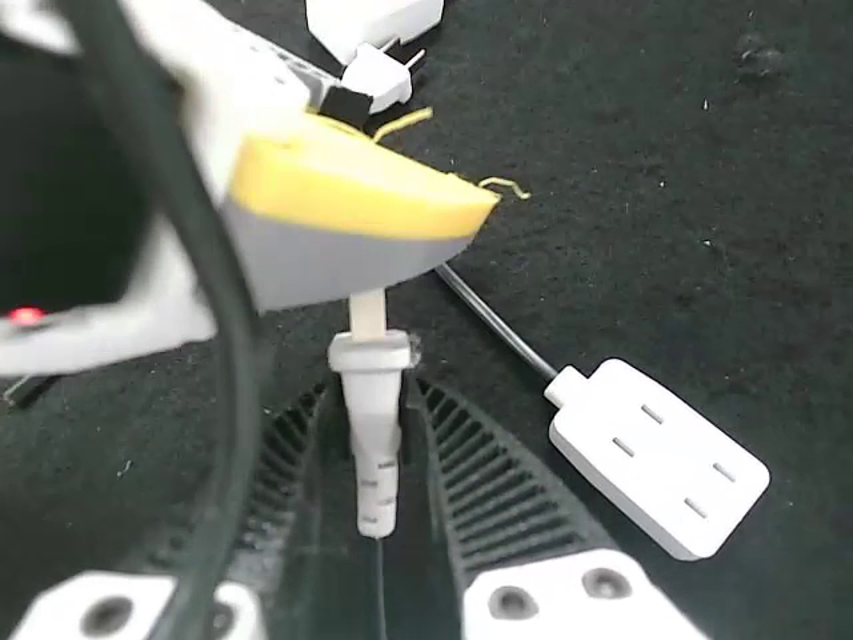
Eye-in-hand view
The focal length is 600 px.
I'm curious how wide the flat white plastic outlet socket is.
Around 3.1 cm
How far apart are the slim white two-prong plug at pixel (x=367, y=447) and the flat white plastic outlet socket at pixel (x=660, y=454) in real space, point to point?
Around 7.8 cm
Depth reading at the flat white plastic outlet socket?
Around 15.3 cm
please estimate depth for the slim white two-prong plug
Around 12.2 cm
